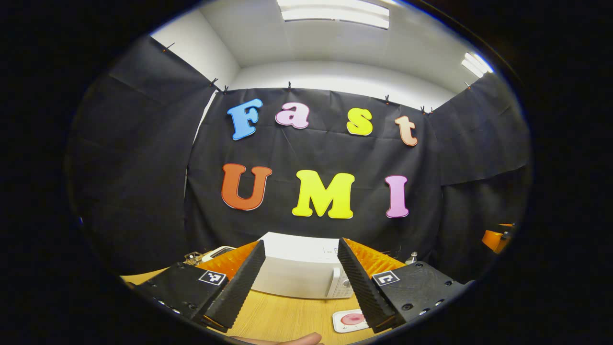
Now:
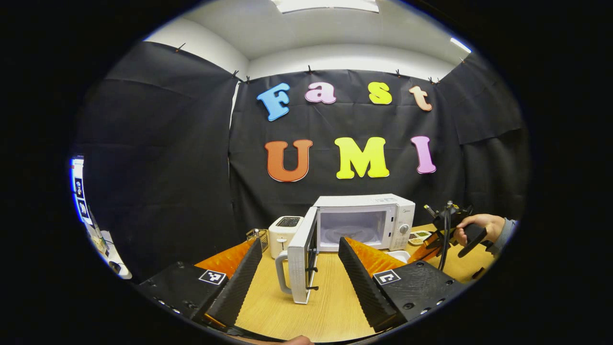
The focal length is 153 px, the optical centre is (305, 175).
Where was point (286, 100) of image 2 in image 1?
[255, 119]
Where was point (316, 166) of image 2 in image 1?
[272, 198]
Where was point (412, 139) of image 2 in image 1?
[386, 178]
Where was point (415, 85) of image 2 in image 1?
[403, 114]
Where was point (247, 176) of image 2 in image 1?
[201, 196]
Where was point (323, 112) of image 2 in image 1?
[290, 138]
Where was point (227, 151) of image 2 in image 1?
[186, 166]
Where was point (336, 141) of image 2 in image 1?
[298, 173]
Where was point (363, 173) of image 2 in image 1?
[322, 212]
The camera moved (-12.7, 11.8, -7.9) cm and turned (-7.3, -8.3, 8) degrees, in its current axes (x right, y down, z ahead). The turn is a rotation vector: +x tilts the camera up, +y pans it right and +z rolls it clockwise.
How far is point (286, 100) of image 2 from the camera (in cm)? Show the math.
Same point in image 1: (255, 119)
Lens distortion: too large to triangulate
Depth by eye ≈ 101.7 cm
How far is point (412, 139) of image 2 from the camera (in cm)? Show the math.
Same point in image 1: (386, 178)
Lens distortion: too large to triangulate
Depth by eye ≈ 85.2 cm
